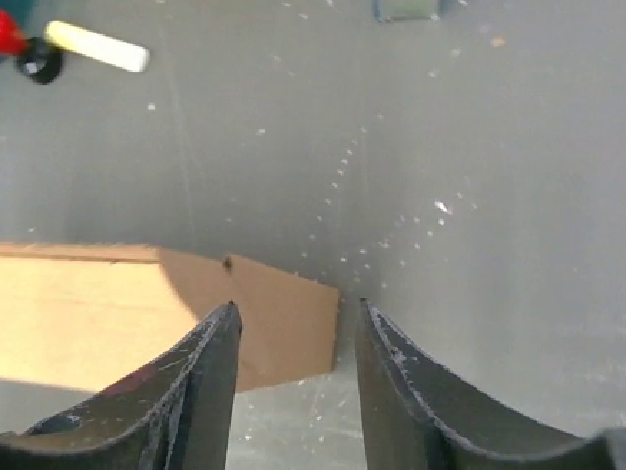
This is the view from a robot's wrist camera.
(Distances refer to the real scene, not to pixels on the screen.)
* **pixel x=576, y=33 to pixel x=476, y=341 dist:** 9 in
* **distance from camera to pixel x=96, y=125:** 20 in
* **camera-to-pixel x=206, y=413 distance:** 4 in
